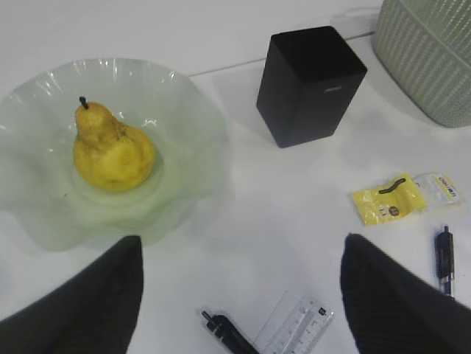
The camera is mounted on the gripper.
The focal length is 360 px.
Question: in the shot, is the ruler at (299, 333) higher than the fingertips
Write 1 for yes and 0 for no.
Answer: 0

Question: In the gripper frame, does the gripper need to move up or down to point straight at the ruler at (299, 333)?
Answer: down

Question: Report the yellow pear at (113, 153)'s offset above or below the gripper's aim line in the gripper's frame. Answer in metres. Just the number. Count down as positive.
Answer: 0.031

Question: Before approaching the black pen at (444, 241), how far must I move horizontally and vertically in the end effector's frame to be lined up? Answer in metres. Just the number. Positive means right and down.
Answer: 0.203, 0.129

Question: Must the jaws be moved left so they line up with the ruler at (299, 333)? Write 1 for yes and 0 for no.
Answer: 0

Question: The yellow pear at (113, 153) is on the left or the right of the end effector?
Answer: left

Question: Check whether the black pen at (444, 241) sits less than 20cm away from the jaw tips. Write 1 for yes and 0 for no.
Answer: 0

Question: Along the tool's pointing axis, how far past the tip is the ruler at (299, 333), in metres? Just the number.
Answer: 0.127

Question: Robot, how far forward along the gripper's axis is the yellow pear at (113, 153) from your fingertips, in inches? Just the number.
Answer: 7.7

